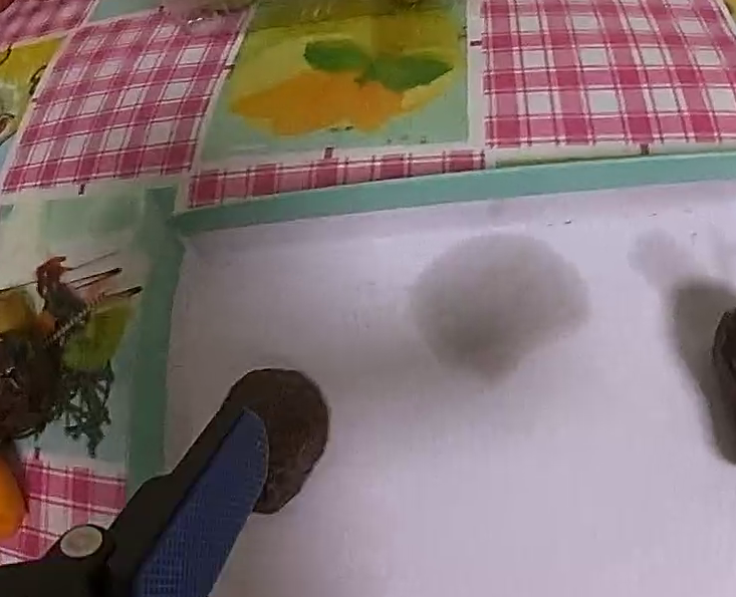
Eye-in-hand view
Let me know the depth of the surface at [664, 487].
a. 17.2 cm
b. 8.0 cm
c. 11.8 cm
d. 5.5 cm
a
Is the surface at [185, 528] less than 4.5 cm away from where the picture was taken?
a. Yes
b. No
b
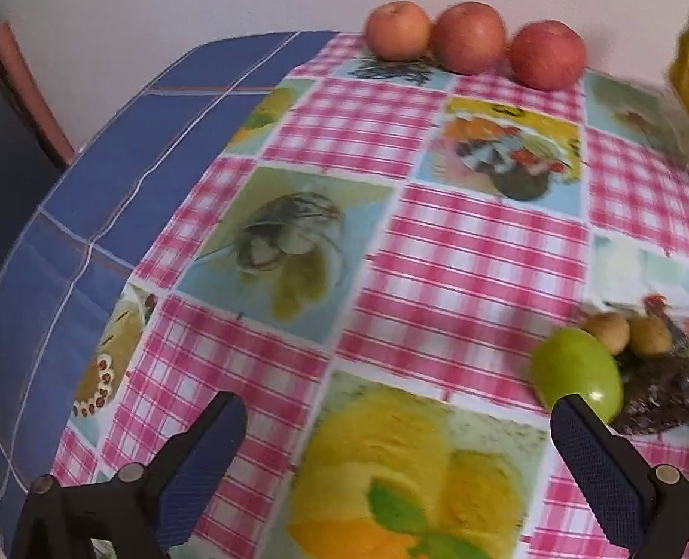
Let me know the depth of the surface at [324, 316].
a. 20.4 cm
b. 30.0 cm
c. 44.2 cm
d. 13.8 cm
a
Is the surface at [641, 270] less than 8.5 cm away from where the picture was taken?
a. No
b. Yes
a
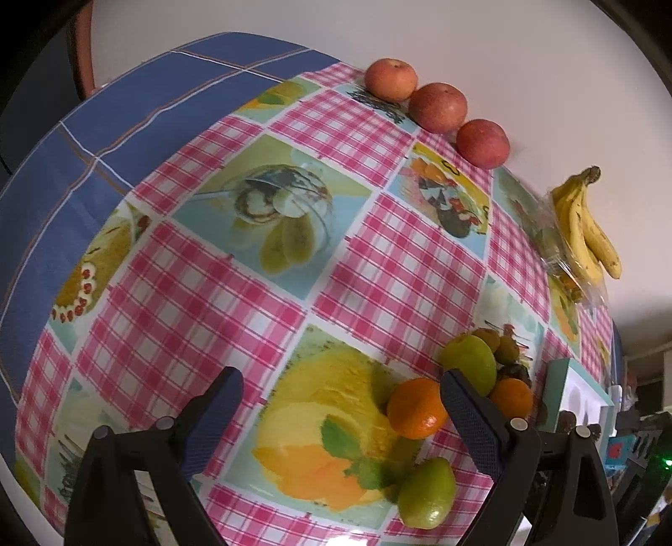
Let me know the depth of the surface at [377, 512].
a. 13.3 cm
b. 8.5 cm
a
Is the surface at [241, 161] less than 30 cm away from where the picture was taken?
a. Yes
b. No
a
